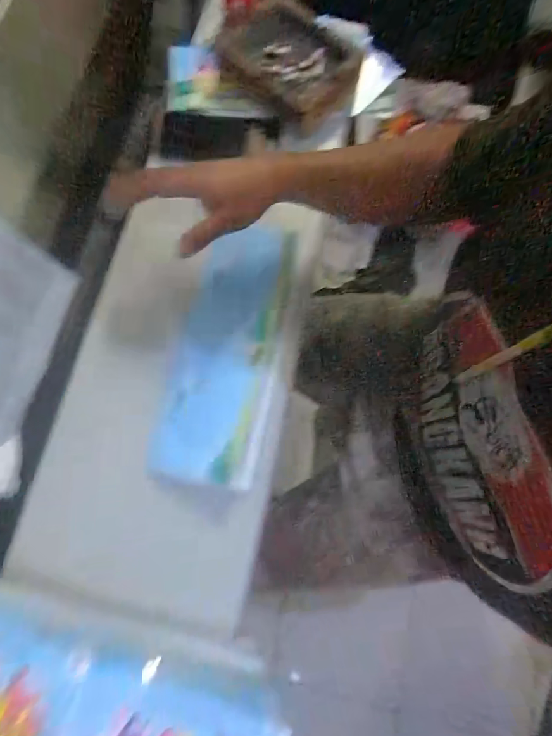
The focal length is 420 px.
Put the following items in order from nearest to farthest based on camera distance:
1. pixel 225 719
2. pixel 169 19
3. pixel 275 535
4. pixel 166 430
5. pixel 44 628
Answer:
pixel 225 719 < pixel 44 628 < pixel 166 430 < pixel 275 535 < pixel 169 19

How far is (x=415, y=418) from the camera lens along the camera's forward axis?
0.442 m

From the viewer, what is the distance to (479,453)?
33.9 cm

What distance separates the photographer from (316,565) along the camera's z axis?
0.540 m

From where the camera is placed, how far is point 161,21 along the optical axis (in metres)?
0.634

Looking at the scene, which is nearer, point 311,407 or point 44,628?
point 44,628

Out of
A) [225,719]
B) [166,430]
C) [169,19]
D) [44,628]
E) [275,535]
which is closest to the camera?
[225,719]

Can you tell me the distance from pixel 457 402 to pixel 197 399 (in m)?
0.274

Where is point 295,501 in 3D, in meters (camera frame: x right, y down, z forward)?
(0.027, 0.186, 0.591)

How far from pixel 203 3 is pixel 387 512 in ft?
2.483

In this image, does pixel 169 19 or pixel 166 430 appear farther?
pixel 169 19

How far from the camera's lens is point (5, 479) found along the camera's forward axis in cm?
47.9

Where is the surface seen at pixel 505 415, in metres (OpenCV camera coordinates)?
(0.164, 0.034, 0.303)

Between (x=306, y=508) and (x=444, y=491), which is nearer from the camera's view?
(x=444, y=491)

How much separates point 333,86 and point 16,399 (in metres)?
0.580

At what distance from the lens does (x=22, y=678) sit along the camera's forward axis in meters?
0.311

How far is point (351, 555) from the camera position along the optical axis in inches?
21.24

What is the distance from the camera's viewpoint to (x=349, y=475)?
23.16 inches

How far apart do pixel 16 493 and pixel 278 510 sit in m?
0.323

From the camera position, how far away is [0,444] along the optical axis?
0.505m

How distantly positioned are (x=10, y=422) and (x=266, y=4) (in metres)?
0.680

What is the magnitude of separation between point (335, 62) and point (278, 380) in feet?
1.420

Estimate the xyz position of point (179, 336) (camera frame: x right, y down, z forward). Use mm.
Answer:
(-107, -35, 470)
